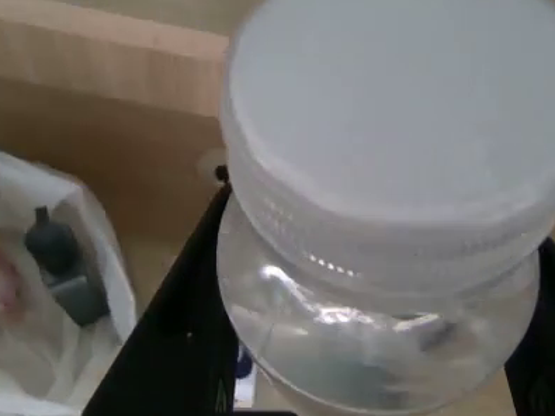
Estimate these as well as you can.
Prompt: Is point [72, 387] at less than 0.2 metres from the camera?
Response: no

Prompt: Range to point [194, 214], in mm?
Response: About 514 millimetres.

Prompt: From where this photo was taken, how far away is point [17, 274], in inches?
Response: Roughly 16.7 inches.

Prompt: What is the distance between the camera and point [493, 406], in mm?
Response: It's roughly 454 millimetres from the lens.

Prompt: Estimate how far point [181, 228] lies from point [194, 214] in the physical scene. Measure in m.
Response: 0.022 metres or so.

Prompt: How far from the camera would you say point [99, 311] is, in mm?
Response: Looks like 405 millimetres.

